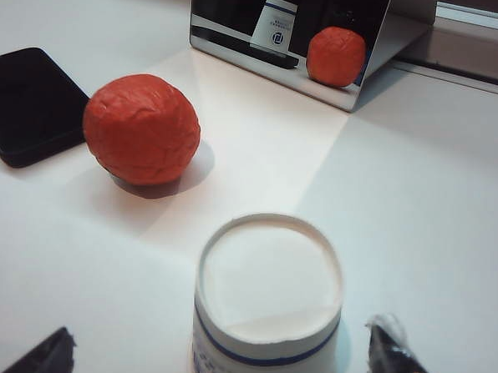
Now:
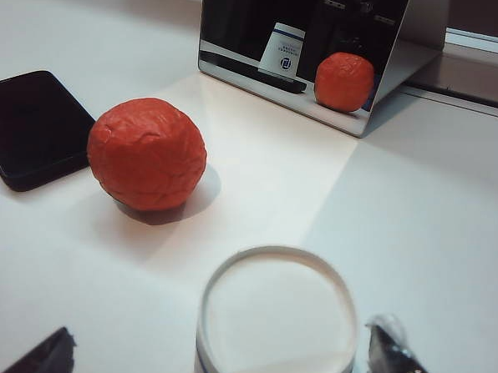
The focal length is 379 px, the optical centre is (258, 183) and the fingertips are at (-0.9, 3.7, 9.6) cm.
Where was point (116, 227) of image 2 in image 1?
[113, 201]
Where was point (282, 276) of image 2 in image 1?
[274, 241]
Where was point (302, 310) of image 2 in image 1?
[293, 271]
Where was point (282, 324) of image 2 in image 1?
[274, 283]
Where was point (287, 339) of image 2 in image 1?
[278, 296]
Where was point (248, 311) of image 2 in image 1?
[242, 272]
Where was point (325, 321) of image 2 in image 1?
[313, 281]
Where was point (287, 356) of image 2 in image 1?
[279, 311]
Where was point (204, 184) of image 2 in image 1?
[198, 159]
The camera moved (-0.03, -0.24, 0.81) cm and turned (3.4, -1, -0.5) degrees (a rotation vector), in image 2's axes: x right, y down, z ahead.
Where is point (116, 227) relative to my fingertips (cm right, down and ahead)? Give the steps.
Same point in image 1: (113, 201)
Lens distortion: small
Without the rotation = (113, 201) rotated by (-3.4, 1, 0.5) degrees = (120, 222)
Shift in y = 222 - 227 = -5 px, too small to triangulate
Depth by eye ≈ 25.6 cm
Right of the camera = (x - centre x) · depth / focal length = (116 - 258) · 25.6 / 379 = -9.6 cm
Down from the camera = (y - centre y) · depth / focal length = (227 - 183) · 25.6 / 379 = 3.0 cm
Offset = (right, down, depth) - fingertips = (-9.6, 3.0, 25.6) - (-0.9, 3.7, 9.6) = (-8.7, -0.7, 16.0) cm
Between the fingers? no
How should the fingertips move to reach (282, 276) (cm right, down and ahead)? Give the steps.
Same point in image 1: (274, 241)
Lens distortion: small
Without the rotation = (274, 241) rotated by (-3.4, 1, 0.5) degrees = (280, 264)
Shift in y = 264 - 276 = -12 px
Pixels from centre = 264 - 183 = 81 px
Depth = (focal length · move down - pixels from centre · move ahead) / shift = (379 · (-0.24) - 81 · 0.81) / (-12) = (-90.96 - 65.61) / (-12) = -156.57 / (-12) = 13.0 cm
Right of the camera = (x - centre x) · depth / focal length = (282 - 258) · 13.0 / 379 = 0.8 cm
Down from the camera = (y - centre y) · depth / focal length = (276 - 183) · 13.0 / 379 = 3.2 cm
Offset = (right, down, depth) - fingertips = (0.8, 3.2, 13.0) - (-0.9, 3.7, 9.6) = (1.7, -0.5, 3.4) cm
Between the fingers? no
